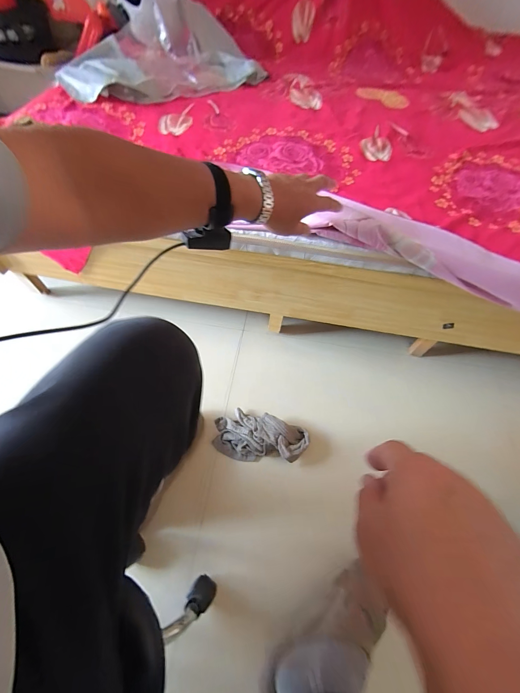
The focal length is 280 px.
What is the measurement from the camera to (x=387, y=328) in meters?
0.775

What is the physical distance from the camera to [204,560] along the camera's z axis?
60.1 cm

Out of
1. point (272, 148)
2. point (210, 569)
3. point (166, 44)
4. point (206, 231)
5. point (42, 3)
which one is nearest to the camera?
point (206, 231)

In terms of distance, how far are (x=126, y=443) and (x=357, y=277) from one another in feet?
1.825

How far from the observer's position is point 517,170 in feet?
2.584

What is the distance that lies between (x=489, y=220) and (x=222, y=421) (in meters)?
0.815

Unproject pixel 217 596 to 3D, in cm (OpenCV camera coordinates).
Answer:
(-8.7, 50.7, 56.5)

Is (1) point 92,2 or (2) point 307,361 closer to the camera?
(2) point 307,361

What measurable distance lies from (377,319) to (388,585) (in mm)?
671

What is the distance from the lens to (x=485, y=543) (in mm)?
152

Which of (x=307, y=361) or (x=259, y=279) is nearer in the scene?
(x=259, y=279)

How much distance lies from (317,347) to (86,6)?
1688 millimetres

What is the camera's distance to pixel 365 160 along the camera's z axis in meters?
0.747

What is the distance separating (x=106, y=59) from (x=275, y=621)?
1.634 meters

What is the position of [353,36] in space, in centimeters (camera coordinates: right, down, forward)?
(38.6, -127.7, 115.0)

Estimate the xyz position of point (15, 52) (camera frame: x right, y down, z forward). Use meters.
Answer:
(-1.083, -1.304, 1.238)

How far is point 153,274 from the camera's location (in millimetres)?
738

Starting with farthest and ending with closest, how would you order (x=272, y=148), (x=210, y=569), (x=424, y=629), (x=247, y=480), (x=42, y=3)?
1. (x=42, y=3)
2. (x=272, y=148)
3. (x=247, y=480)
4. (x=210, y=569)
5. (x=424, y=629)

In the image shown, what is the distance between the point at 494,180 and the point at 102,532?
44.34 inches

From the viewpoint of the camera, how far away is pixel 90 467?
0.954ft

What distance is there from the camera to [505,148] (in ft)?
2.756

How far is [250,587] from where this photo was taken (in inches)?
22.45

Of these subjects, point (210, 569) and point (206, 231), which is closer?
point (206, 231)
